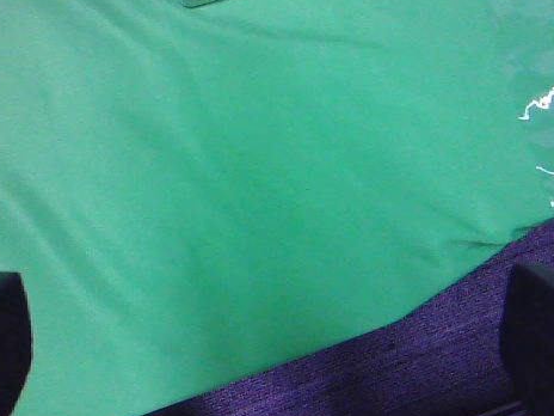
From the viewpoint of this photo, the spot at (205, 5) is 37.4 cm away.
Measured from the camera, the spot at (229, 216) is 33.9 cm away.
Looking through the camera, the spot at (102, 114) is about 35.5 cm away.
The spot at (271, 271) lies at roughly 33.1 cm from the camera.
